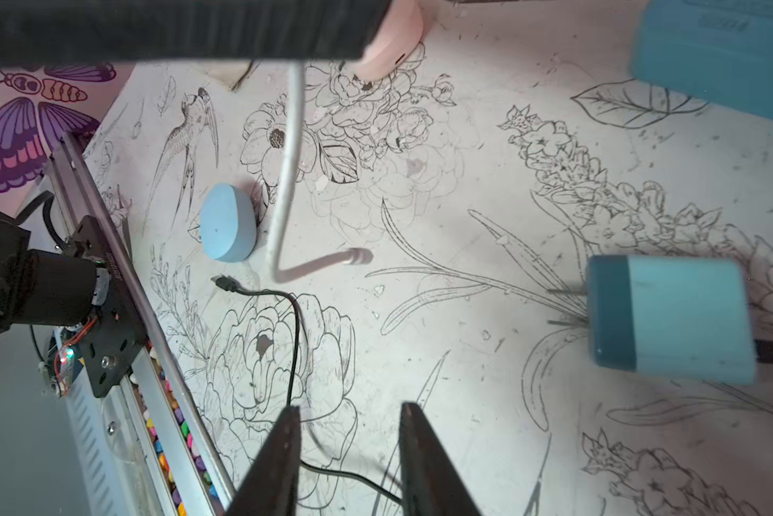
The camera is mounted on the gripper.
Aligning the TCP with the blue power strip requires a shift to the right.
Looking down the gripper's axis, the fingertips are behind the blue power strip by 96 mm.
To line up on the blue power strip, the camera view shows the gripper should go up.
